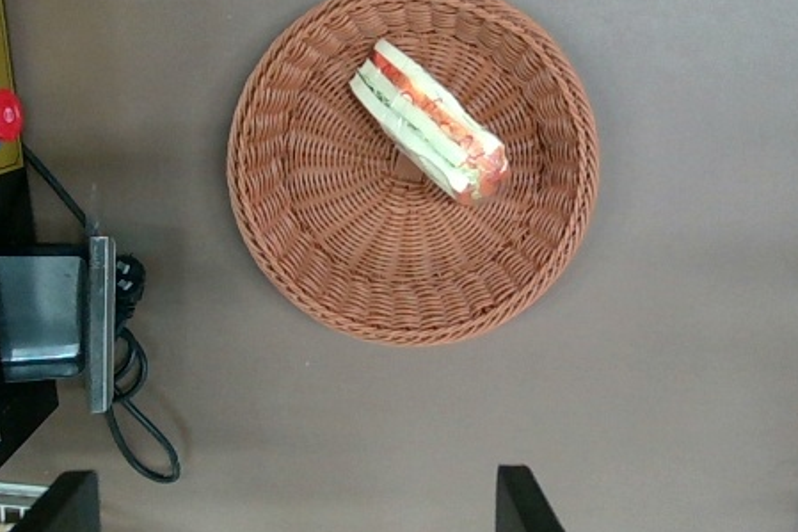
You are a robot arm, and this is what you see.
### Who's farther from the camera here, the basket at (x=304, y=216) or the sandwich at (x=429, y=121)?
The basket.

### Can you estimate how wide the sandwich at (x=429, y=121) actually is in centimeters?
Around 5 centimetres.

